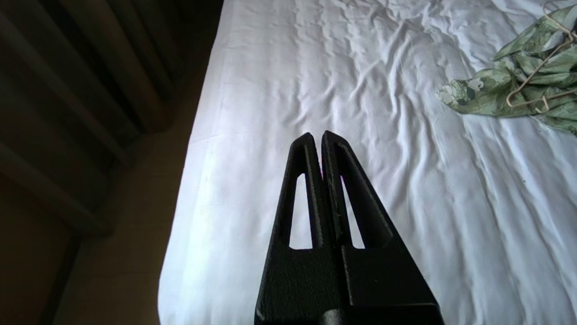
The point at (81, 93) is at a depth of 1.145 m.
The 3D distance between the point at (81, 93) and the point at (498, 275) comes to 1.259 m.
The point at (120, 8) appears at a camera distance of 1.200 m.
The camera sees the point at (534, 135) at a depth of 0.616 m.
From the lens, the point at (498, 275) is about 0.495 m away.
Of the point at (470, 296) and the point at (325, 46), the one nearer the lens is the point at (470, 296).
